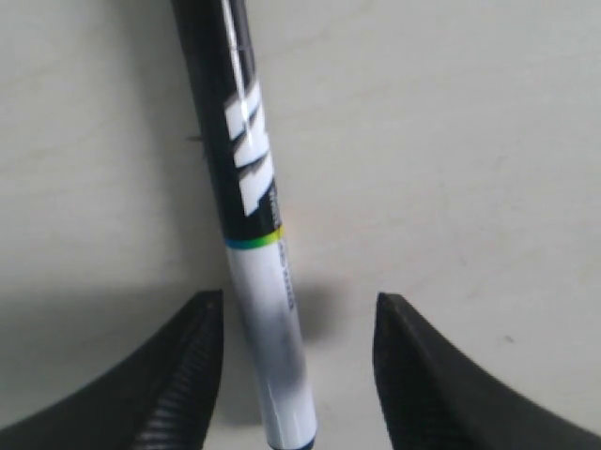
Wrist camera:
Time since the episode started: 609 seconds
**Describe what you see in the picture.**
A black and white marker or pen lies on a pale surface, with two dark gripper fingers at the bottom edge of the view.

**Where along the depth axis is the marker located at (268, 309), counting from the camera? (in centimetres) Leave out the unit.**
11.7

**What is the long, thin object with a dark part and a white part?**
It looks like a marker or pen.

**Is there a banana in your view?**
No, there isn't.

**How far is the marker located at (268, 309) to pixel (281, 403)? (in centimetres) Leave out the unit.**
2.9

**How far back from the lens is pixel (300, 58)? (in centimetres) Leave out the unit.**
10.8

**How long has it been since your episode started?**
609 seconds.

